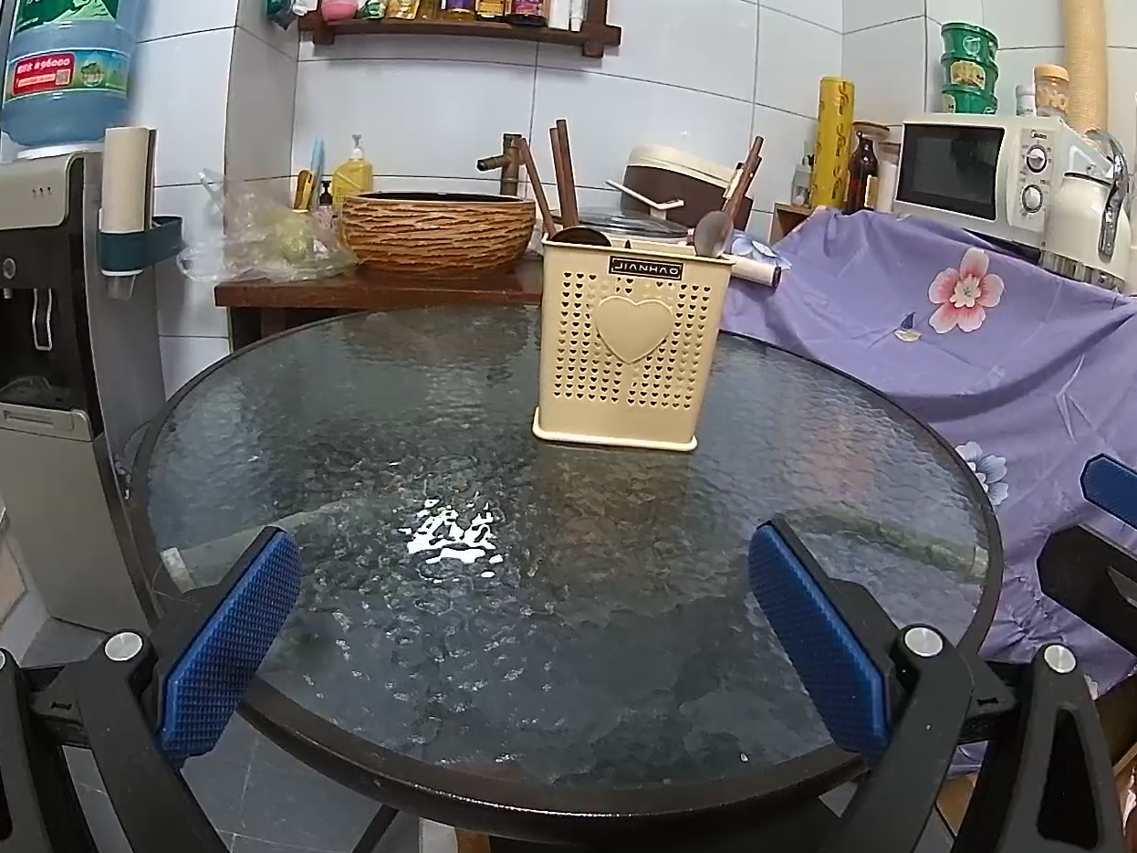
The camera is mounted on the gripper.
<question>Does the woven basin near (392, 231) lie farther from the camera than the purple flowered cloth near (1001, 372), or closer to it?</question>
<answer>farther</answer>
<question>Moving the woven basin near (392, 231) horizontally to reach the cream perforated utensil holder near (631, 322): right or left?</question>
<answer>right</answer>
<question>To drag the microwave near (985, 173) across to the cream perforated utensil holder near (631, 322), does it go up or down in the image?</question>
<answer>down</answer>
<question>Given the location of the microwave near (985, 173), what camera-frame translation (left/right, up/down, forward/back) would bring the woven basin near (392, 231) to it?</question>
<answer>right by 1.116 metres / up by 0.134 metres / back by 0.186 metres</answer>
